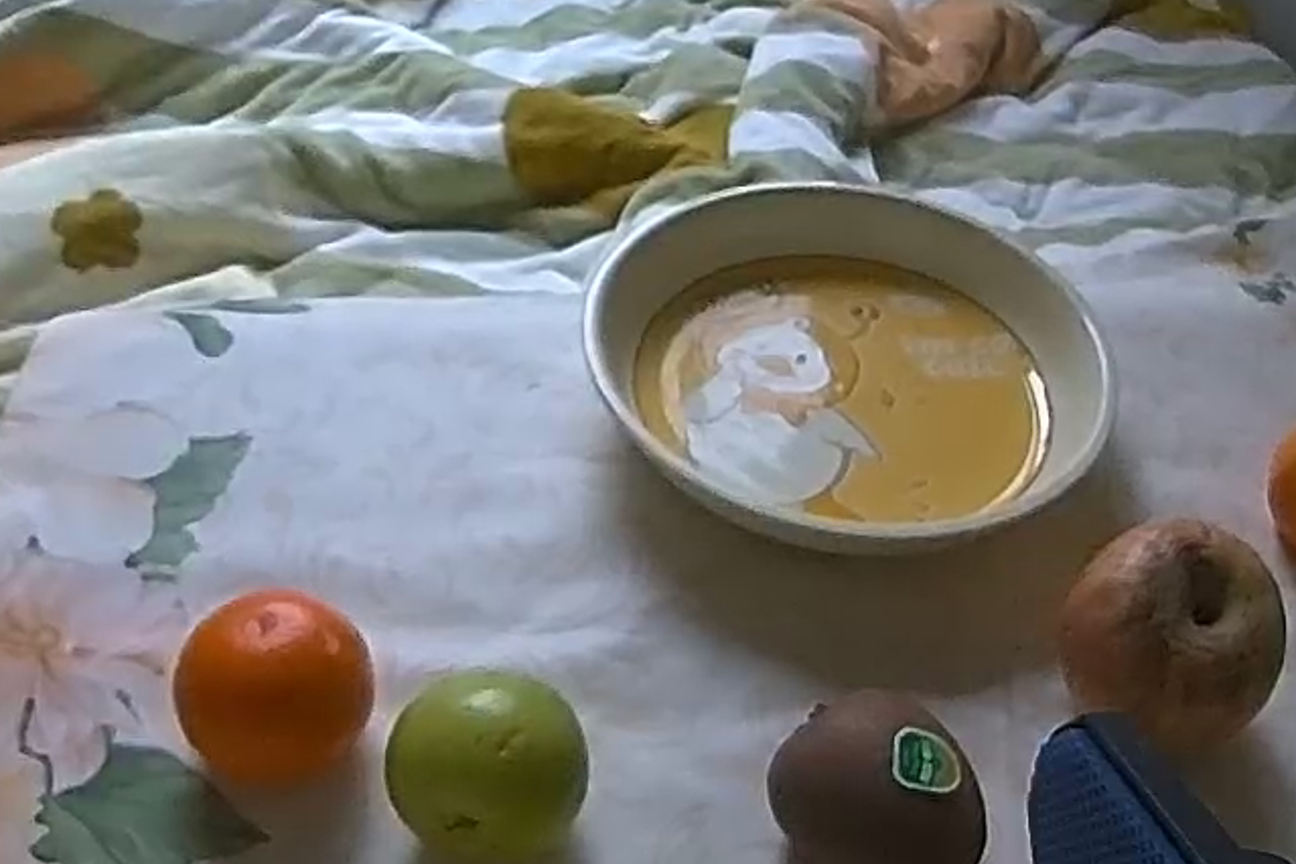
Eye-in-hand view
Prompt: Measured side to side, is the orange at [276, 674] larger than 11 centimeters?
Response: no

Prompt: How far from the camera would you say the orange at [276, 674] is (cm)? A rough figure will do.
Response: Around 33 centimeters.

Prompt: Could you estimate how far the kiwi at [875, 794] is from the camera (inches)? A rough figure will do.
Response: Around 12 inches.

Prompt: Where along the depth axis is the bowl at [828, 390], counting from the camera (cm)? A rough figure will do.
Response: Somewhere near 47 centimeters.

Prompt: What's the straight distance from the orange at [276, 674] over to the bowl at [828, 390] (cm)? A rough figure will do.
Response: It's about 24 centimeters.

